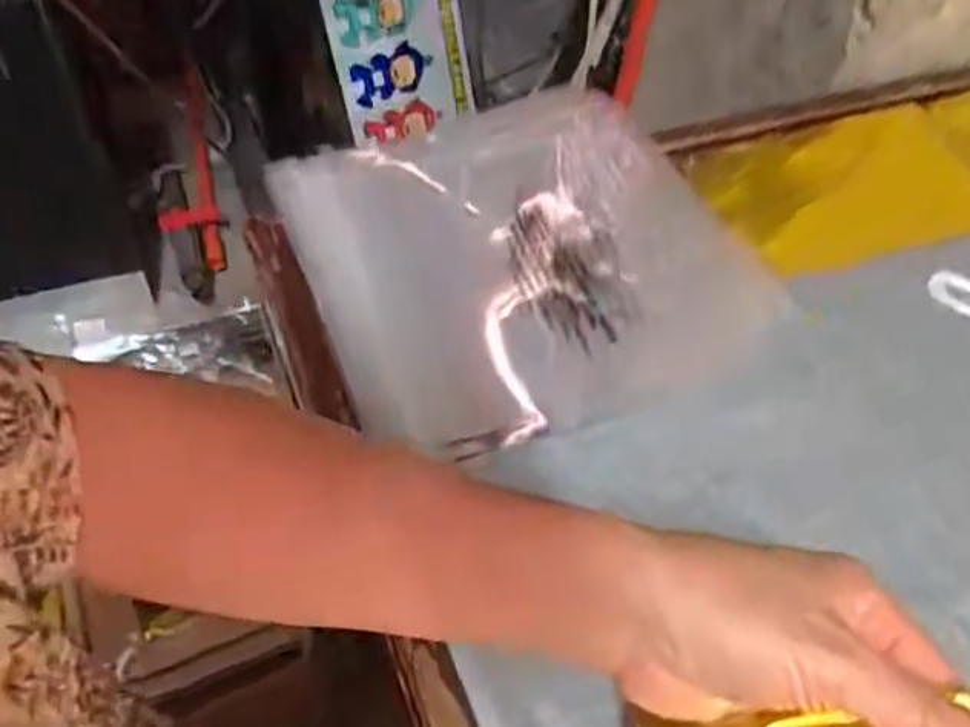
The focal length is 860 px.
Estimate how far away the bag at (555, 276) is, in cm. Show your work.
Edge pixels: (345, 386), (768, 269)
Physical size ≈ 26.2 cm
Apparent size = √((768 − 345)² + (386 − 269)²) = 439 px
Distance from the camera = focal length × physical size / apparent size = 860 × 26.2 / 439 = 51.3 cm
